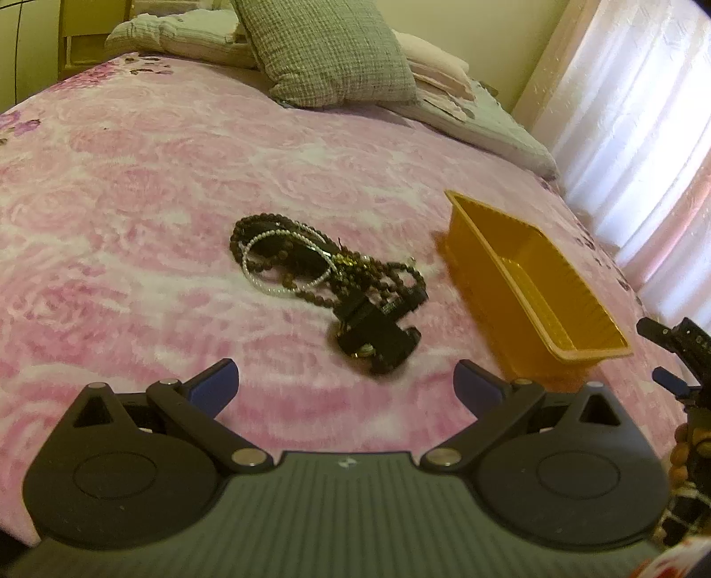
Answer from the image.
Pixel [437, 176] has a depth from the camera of 62.9 cm.
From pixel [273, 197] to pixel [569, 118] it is 195.9 cm.
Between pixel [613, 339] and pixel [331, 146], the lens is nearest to pixel [613, 339].
